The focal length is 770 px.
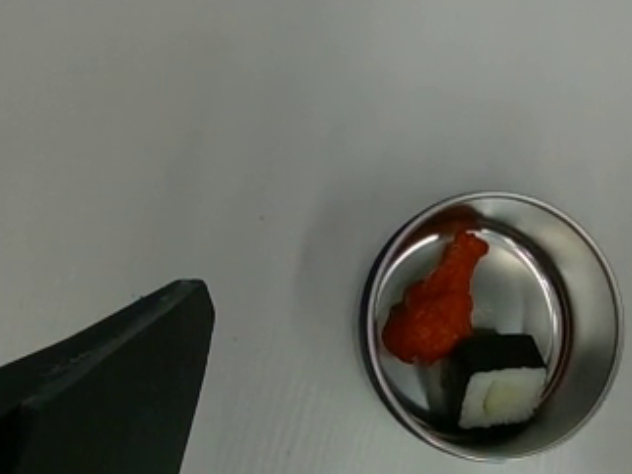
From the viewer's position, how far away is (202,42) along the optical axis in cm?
40.3

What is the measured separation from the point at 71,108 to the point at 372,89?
15.1 centimetres

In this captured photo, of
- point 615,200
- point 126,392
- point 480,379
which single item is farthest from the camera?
point 615,200

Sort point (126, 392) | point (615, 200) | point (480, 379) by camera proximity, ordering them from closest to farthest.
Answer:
point (126, 392) < point (480, 379) < point (615, 200)

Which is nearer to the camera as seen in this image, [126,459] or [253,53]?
[126,459]

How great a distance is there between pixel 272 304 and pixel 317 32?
14.6cm

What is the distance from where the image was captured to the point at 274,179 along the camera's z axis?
1.297 feet

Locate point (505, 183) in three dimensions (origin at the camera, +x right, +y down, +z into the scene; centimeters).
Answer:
(10.2, -2.9, 40.3)

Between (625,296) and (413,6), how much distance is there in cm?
19.6

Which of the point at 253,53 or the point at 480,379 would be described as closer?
the point at 480,379

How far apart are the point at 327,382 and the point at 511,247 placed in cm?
11.6

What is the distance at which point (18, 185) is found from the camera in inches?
15.26

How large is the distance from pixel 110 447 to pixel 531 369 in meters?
0.269

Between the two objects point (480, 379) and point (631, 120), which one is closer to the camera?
point (480, 379)

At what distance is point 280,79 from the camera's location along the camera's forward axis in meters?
0.403

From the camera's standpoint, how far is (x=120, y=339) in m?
0.116

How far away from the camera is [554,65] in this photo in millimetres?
414

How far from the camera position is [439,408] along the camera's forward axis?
0.372 m

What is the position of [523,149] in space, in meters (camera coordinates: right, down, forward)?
(0.113, -0.047, 0.406)

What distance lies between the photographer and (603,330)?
35.0 cm

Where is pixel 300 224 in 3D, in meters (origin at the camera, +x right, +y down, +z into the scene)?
(-0.007, -0.007, 0.393)

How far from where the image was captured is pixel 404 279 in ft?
1.261

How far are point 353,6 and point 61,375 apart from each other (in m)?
0.344
